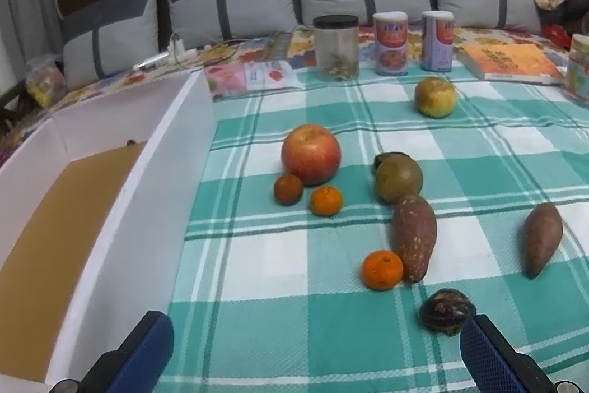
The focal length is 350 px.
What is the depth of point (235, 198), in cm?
38.1
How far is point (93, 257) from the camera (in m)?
0.192
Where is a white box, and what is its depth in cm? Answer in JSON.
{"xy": [168, 112], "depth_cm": 35.0}
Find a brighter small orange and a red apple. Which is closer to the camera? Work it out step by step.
Brighter small orange: pixel (383, 269), depth ≈ 25.9 cm
Red apple: pixel (312, 152), depth ≈ 35.4 cm
Depths: 25.9 < 35.4
Closer to the camera: brighter small orange
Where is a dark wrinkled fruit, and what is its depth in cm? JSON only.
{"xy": [445, 309], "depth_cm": 22.2}
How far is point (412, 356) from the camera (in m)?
0.225
